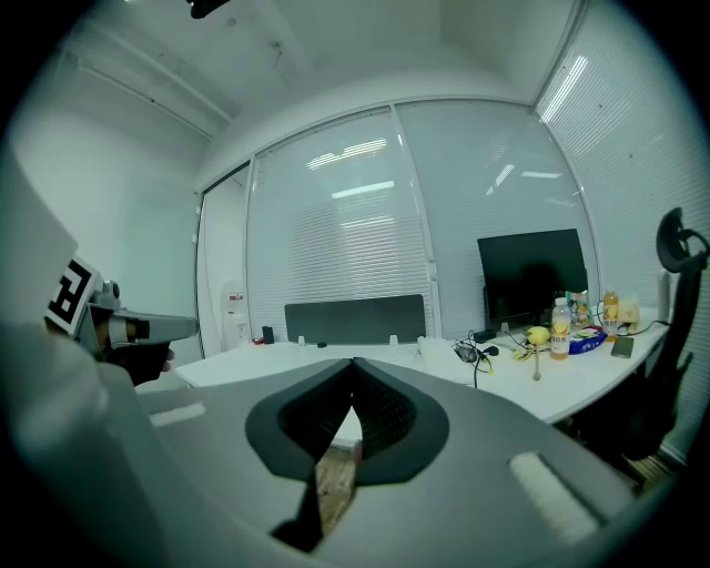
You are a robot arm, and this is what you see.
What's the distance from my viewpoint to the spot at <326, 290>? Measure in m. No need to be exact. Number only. 0.92
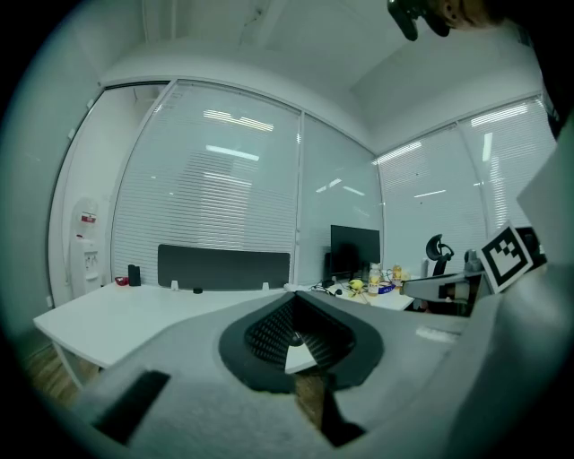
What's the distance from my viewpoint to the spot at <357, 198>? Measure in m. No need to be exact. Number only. 1.29
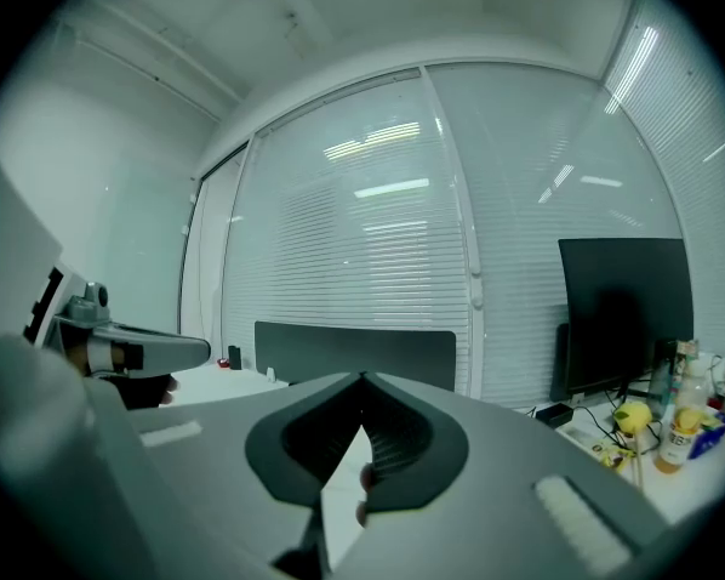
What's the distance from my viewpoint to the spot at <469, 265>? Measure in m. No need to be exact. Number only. 0.48
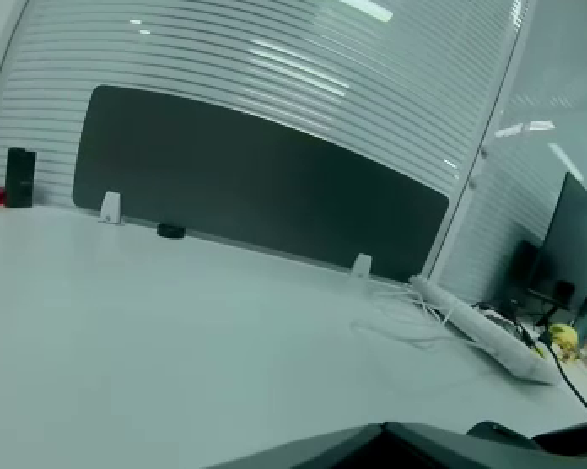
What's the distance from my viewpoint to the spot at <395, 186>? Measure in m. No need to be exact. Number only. 0.51
